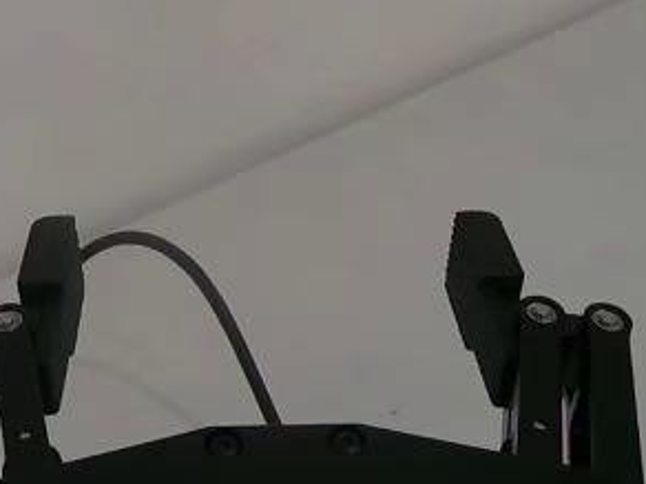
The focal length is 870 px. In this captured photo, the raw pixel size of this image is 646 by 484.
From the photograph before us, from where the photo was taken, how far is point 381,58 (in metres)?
0.496

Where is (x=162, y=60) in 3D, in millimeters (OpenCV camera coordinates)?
(-79, -89, 419)

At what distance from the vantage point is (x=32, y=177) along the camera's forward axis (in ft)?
1.371

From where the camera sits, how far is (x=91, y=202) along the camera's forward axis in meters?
0.446

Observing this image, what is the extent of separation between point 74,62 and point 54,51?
0.038 ft

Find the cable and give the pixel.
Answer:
(231,328)

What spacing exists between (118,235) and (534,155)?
21.4 cm

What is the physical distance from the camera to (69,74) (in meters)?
0.396

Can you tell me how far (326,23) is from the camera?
46.1 centimetres

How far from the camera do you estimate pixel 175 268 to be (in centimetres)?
41.9

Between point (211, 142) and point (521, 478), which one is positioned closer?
point (521, 478)

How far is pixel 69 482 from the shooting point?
111mm

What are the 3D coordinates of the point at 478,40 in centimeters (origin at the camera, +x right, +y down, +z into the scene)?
(9.5, -12.4, 53.5)

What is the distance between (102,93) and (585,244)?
0.763 feet

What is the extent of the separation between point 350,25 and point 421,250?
14.2 cm

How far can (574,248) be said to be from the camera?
1.294ft

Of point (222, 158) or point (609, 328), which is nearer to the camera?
point (609, 328)

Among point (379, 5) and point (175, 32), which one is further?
point (379, 5)
